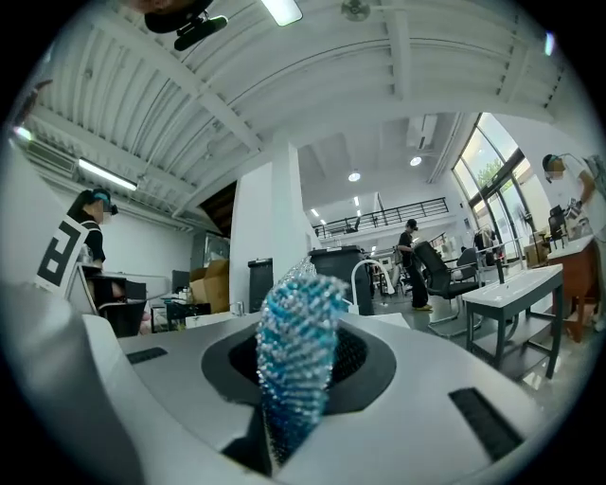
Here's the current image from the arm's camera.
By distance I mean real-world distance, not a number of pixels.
d(pixel <380, 196>, pixel <380, 135>) - 8.4 ft
pixel <231, 118> ↔ pixel <295, 251> distance - 5.4 ft
pixel <231, 118> depth from viewpoint - 4.1 ft
straight-line distance pixel <385, 220> to pixel <365, 305> - 18.1 ft
pixel <365, 305> observed depth - 3.7 ft
depth order pixel <295, 251> vs pixel <380, 135> - farther - pixel <380, 135>
viewer distance to pixel <176, 310> - 3.4 ft
camera range to pixel <385, 220> - 18.3 ft
